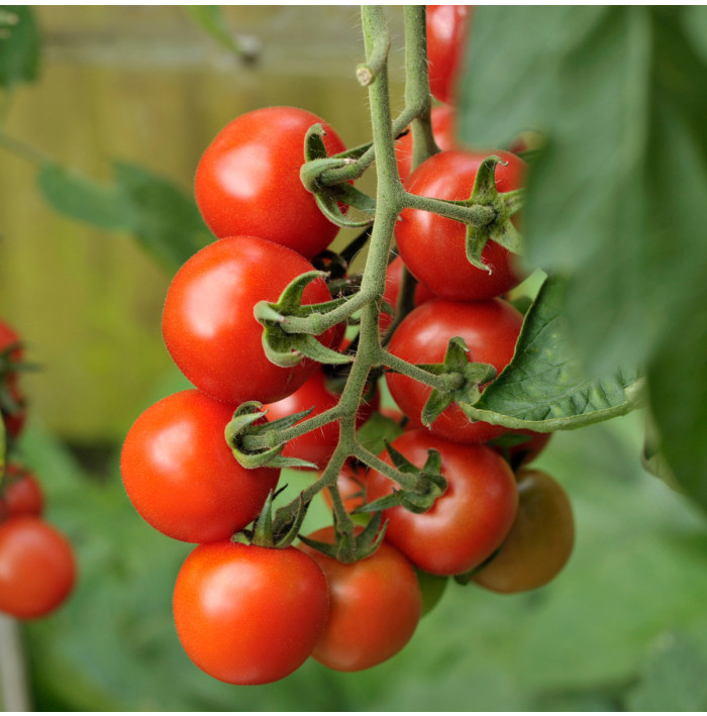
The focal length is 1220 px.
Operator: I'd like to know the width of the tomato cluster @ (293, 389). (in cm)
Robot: roughly 8.0 cm
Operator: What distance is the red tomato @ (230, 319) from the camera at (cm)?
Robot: Its depth is about 22.9 cm.
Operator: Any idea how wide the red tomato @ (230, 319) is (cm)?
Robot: About 3.3 cm.
